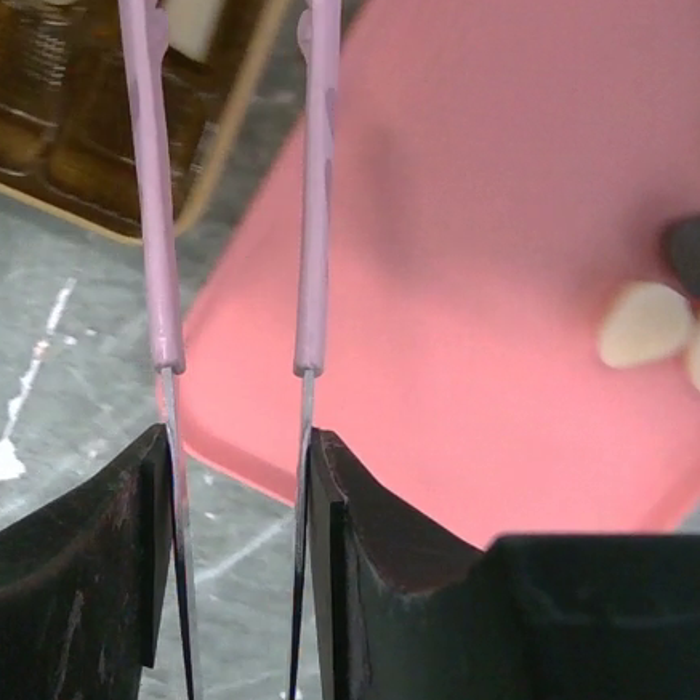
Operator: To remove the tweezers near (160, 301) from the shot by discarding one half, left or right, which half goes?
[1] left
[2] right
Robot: [1] left
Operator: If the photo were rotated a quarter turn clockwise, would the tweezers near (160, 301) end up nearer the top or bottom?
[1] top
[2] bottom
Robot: [1] top
